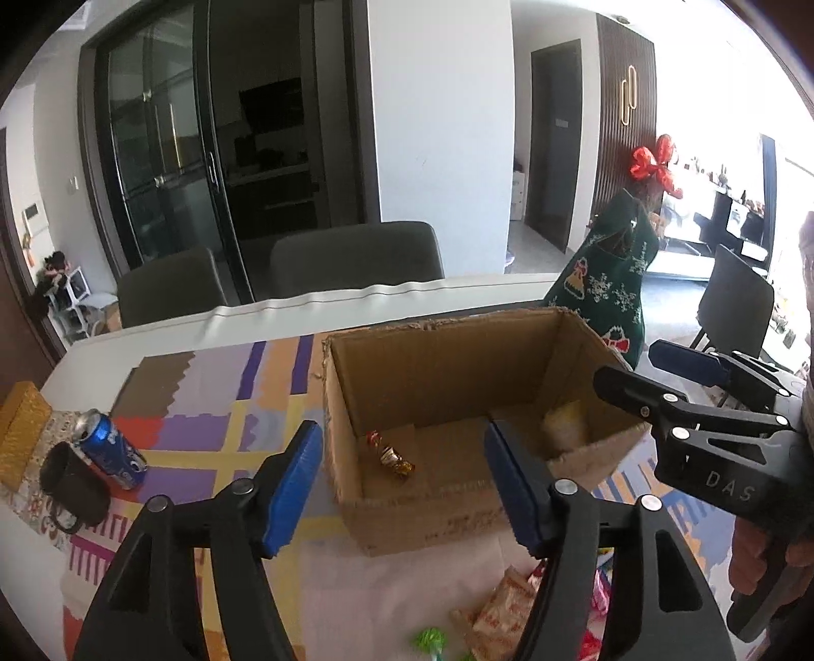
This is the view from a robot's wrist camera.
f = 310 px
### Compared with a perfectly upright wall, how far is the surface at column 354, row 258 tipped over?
about 27 deg

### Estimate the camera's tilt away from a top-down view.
about 54 deg

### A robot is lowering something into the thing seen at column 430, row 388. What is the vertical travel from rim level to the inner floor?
about 0.141 m

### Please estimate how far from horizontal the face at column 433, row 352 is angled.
about 89 deg

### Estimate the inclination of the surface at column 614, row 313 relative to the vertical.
about 19 deg

